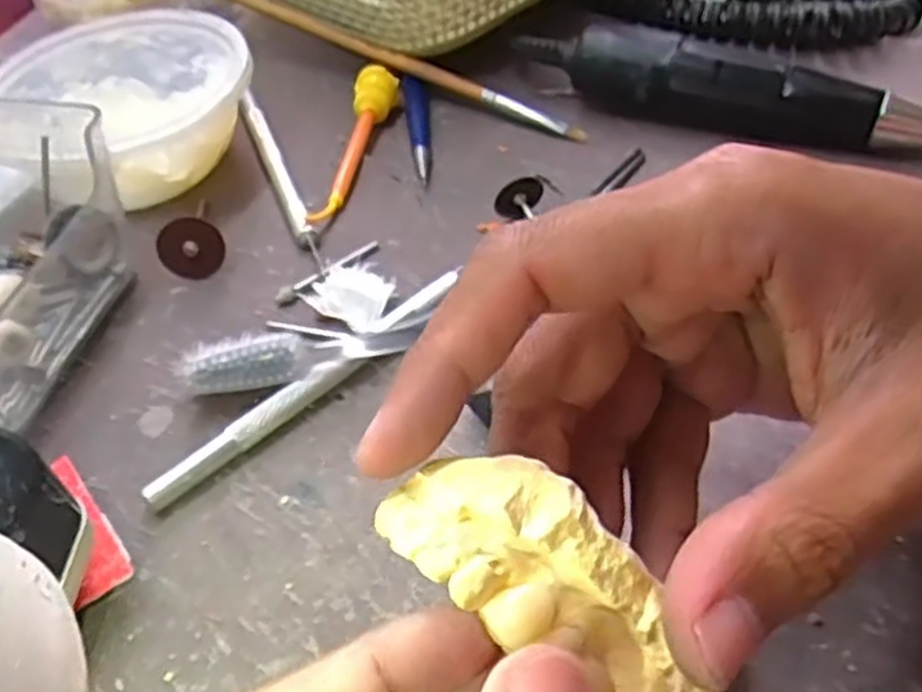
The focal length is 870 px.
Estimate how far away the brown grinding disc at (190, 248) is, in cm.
29.9
